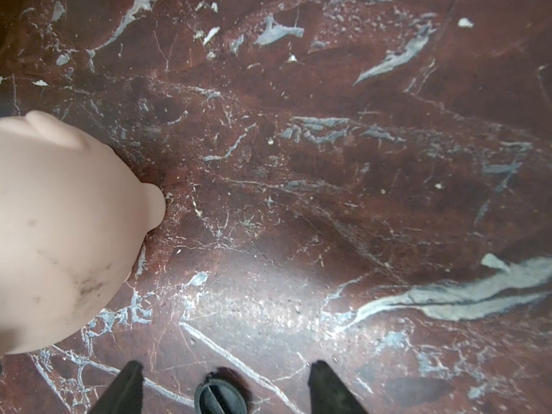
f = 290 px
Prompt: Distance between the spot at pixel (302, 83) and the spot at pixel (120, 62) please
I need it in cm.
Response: Just about 12.3 centimeters.

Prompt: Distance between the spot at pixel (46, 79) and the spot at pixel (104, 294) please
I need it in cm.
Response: Just about 16.9 centimeters.

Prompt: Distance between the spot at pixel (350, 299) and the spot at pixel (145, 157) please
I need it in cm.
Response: Just about 14.9 centimeters.

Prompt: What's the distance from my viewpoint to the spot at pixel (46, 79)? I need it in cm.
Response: 19.3 centimeters or so.

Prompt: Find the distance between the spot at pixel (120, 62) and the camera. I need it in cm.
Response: The spot at pixel (120, 62) sits about 18.1 centimeters away.

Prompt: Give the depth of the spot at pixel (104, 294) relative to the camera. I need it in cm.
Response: Somewhere near 13.4 centimeters.

